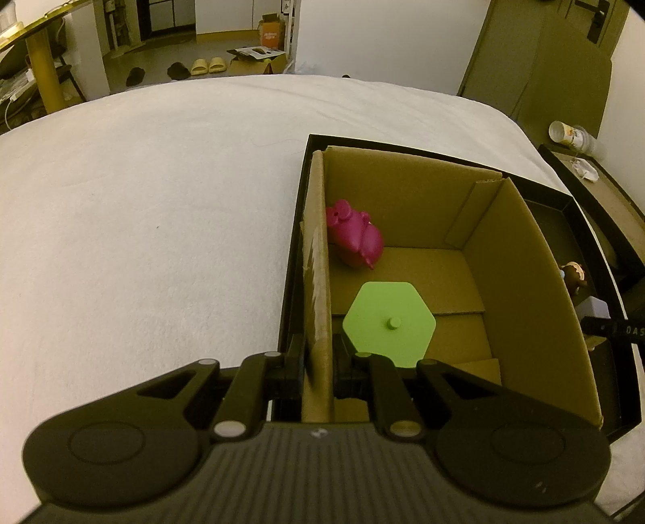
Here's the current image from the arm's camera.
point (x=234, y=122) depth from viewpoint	36.8 cm
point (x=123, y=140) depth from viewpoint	33.7 cm
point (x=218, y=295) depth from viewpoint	22.6 cm
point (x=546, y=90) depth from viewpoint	50.2 cm
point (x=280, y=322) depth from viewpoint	21.8 cm
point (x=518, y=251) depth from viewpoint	18.7 cm
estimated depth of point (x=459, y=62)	120.6 cm
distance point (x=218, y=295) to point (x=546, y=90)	87.4 cm
